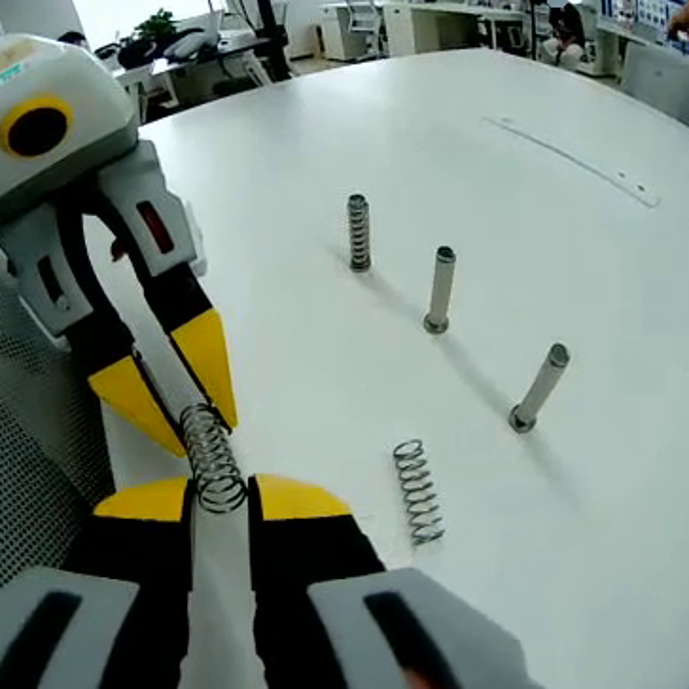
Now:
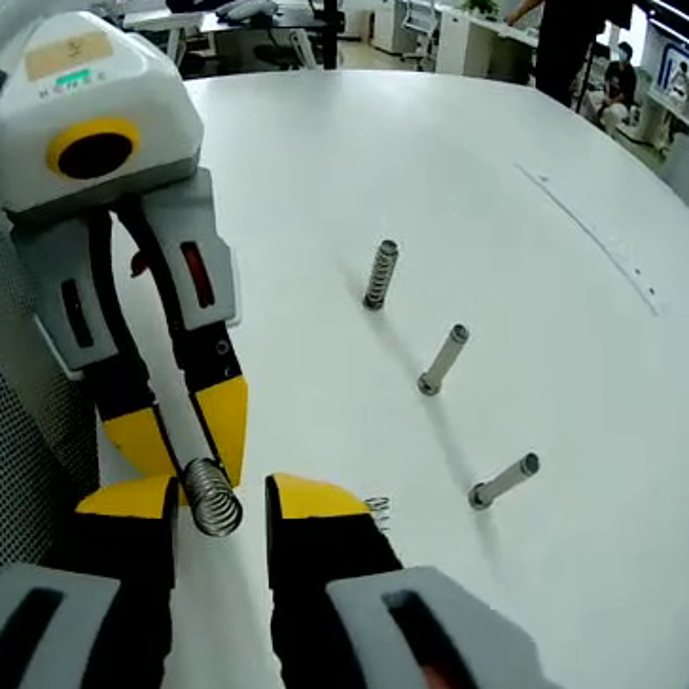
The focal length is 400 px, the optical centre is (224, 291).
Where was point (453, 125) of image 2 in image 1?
[408, 98]
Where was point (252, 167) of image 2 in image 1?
[222, 179]
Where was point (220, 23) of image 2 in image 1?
[170, 64]
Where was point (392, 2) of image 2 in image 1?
[334, 11]
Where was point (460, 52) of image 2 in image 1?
[409, 40]
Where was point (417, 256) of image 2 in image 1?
[393, 219]
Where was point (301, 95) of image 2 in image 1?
[258, 106]
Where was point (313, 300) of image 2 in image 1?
[300, 276]
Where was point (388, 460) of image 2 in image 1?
[412, 406]
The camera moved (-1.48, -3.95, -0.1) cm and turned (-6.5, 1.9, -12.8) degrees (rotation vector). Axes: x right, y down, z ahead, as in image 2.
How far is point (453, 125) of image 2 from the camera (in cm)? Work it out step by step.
Match in image 1: (408, 98)
Lens distortion: too large to triangulate
Depth by eye ≈ 53.9 cm
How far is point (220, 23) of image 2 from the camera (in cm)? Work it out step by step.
Match in image 1: (170, 64)
Lens distortion: too large to triangulate
Depth by eye ≈ 84.1 cm
